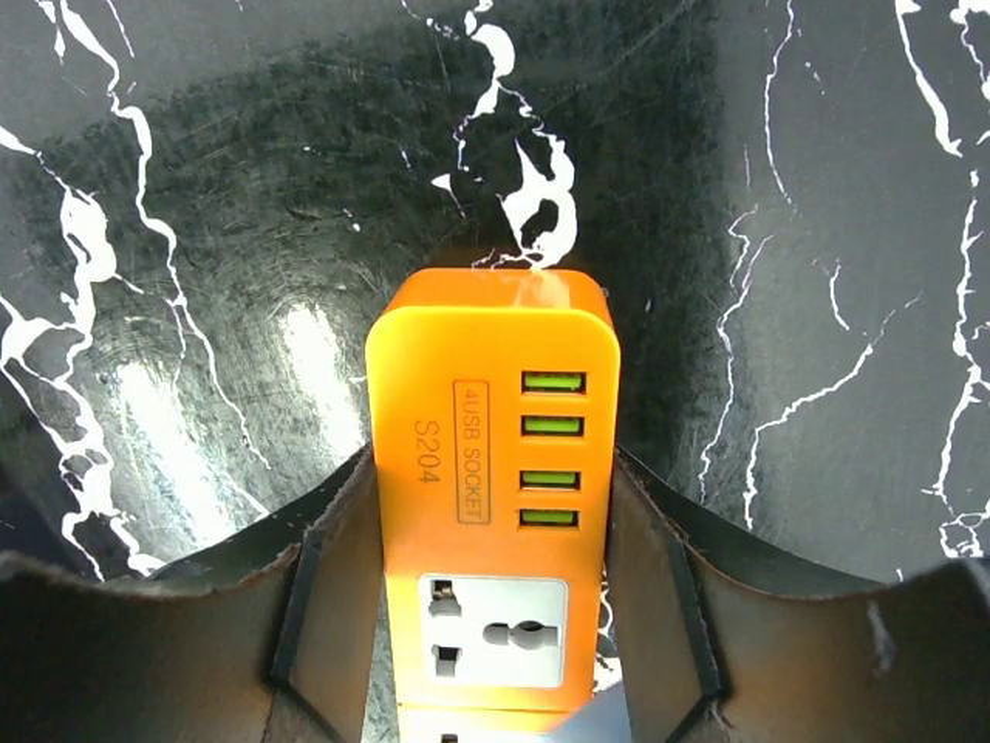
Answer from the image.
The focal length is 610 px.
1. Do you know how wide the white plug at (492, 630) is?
~3.3 cm
